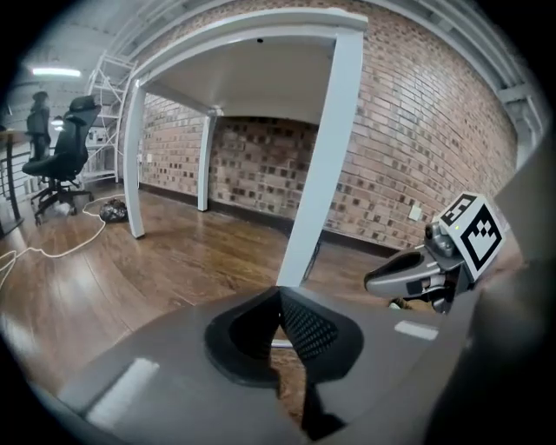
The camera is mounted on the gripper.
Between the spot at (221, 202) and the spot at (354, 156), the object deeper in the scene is the spot at (221, 202).
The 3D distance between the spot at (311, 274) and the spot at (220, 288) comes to 36.9 centimeters.
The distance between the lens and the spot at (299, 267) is 25.6 centimeters.
